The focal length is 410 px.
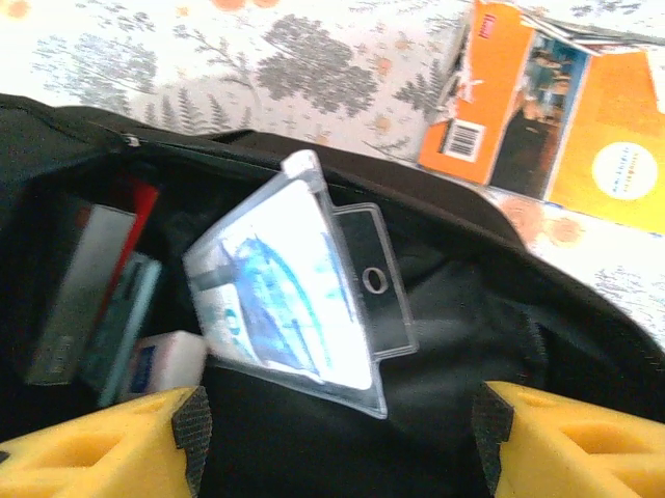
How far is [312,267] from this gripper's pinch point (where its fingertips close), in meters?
0.06

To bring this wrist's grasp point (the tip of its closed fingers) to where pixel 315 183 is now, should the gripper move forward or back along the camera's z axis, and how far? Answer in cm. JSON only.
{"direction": "forward", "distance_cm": 3.8}

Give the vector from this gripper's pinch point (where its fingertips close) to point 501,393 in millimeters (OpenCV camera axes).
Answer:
(32, -6, -12)

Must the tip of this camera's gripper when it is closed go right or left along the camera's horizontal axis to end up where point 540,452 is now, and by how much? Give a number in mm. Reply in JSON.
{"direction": "right", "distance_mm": 32}

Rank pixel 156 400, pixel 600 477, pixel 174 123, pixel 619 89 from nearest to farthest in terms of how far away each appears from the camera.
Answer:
pixel 600 477 → pixel 156 400 → pixel 619 89 → pixel 174 123

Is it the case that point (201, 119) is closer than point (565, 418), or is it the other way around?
point (565, 418)

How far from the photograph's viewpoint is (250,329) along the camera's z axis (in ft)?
0.66

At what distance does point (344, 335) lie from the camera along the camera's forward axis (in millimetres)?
142

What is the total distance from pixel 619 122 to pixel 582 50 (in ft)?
0.24

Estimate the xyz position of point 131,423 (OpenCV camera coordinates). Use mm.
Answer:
(-37, 31, 72)

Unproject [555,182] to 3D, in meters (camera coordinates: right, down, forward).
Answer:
(0.194, -0.059, 0.356)

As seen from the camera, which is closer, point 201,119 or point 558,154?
point 558,154

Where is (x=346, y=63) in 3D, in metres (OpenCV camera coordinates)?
(0.011, -0.181, 0.395)

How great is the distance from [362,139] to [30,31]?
0.39 m

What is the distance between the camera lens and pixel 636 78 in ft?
1.15

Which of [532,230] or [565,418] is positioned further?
[532,230]

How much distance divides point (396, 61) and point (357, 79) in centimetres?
4.0

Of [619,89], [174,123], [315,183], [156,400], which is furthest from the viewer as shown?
[174,123]

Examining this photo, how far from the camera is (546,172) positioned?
35.7 centimetres

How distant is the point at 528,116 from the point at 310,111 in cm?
20.1

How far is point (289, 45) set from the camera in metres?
0.40

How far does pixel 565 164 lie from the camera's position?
355mm

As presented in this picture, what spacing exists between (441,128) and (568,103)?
11.4 cm

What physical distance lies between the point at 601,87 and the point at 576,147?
0.06m

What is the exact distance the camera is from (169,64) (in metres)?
0.42

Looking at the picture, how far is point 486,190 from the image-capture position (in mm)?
369

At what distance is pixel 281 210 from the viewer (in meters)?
0.15
